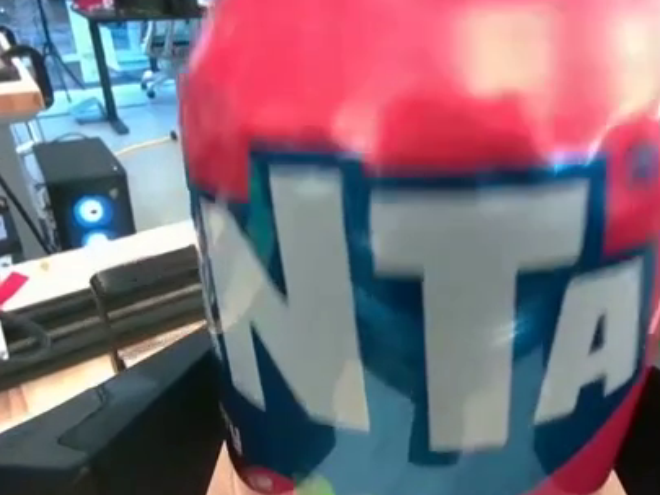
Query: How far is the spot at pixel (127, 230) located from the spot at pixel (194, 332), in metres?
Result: 1.844 metres
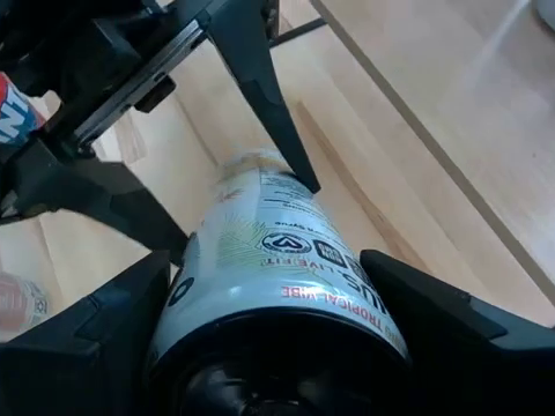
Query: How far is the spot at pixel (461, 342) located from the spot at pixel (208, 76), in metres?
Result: 0.418 metres
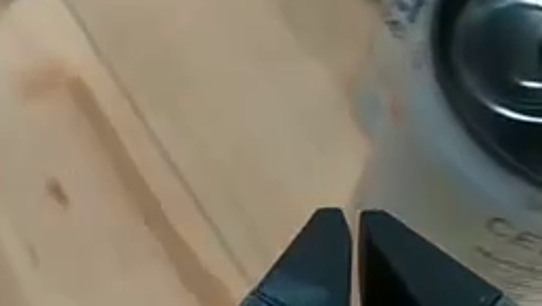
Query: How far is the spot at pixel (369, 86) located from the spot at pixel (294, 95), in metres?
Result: 0.038 metres
